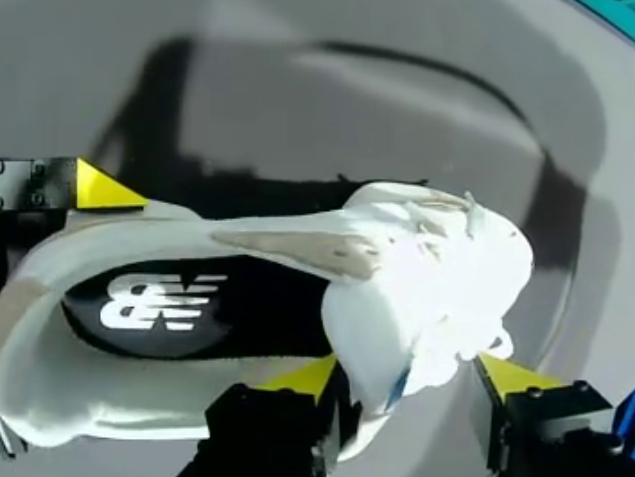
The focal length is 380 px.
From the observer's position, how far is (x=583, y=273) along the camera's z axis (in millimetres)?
339

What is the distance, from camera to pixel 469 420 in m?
0.301

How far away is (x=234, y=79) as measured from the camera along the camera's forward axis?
0.634 ft

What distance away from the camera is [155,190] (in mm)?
188

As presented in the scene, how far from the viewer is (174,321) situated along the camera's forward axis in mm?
163

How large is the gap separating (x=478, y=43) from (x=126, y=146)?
250mm

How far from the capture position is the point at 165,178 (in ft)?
0.622

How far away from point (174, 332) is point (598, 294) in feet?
1.455

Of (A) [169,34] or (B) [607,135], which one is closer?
(A) [169,34]

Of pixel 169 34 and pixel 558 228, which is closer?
pixel 169 34

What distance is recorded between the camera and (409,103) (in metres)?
0.232

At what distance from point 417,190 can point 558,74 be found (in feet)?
0.710

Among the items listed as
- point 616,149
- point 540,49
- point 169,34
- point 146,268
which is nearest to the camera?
point 146,268

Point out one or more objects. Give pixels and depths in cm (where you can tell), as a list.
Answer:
- black insole (169, 305): 16.1 cm
- white tongue (429, 289)

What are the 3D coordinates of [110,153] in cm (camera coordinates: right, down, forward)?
(-11.2, -4.2, 17.7)

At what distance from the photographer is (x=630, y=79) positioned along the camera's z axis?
33.5cm

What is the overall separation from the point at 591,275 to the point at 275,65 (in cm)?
38.8

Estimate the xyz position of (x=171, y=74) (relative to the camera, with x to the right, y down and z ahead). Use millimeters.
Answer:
(-83, -84, 181)
